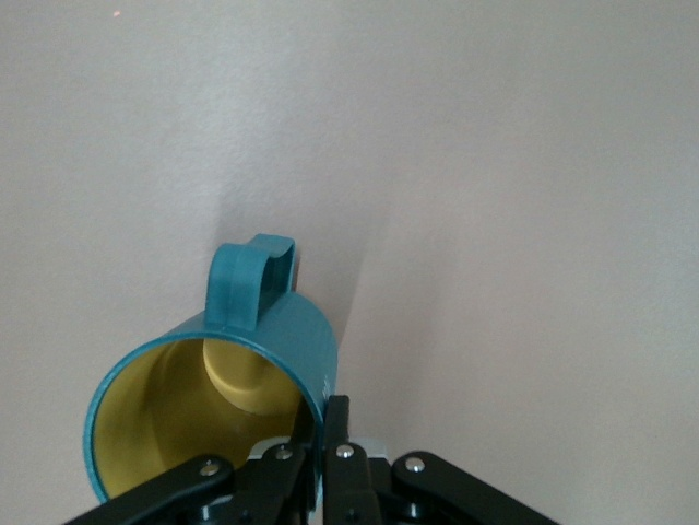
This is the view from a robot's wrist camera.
What's the camera's distance to the spot at column 553, row 346? No need to be exact.

10 inches

Which one is more in the foreground, the spot at column 287, row 352 or the spot at column 464, row 388?

the spot at column 287, row 352

For this image, determine the depth of the spot at column 635, row 351. No need to be exact.

10 inches

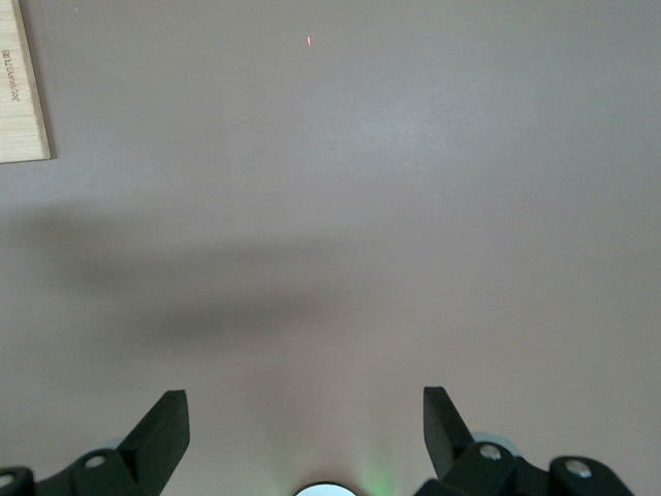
What's the camera's distance to the spot at column 119, row 166? No need to be exact.

24 inches

For this image, determine the depth of the spot at column 151, row 184. No need to be exact.

24 inches

